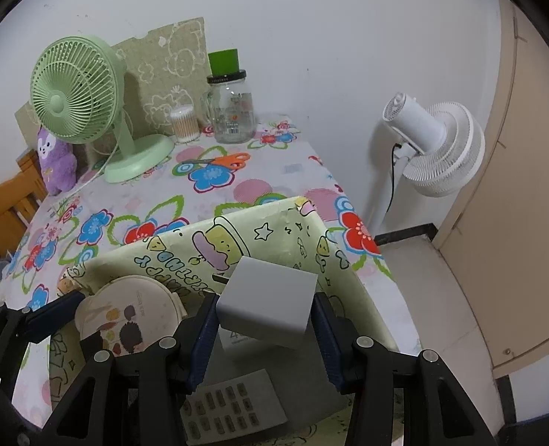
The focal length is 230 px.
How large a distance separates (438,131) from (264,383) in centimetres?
60.6

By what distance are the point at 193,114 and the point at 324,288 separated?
45.0 centimetres

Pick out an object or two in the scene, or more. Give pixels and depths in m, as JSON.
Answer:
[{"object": "white floor fan", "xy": [431, 146], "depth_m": 0.447}, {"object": "white plug adapter", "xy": [267, 302], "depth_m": 0.106}, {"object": "box", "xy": [201, 254], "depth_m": 0.149}]

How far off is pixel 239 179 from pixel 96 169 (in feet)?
1.353

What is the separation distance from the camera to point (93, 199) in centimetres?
34.6

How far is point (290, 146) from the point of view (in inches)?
15.81

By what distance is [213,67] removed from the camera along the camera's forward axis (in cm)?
32.3

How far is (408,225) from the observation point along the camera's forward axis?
42.05 inches

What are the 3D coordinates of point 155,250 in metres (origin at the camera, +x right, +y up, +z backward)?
(-0.078, -0.017, -0.135)

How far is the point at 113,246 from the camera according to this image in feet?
0.853

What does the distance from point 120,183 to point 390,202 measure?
0.699m

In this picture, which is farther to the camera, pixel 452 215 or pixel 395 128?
pixel 452 215

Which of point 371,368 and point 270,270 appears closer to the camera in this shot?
point 371,368

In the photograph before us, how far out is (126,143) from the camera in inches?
15.10

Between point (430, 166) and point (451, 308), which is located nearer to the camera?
point (430, 166)

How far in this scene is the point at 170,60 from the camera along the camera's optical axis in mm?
378

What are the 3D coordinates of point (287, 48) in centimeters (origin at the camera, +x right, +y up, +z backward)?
(3.5, 40.7, -41.6)

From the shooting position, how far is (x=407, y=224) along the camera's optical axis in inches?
41.79
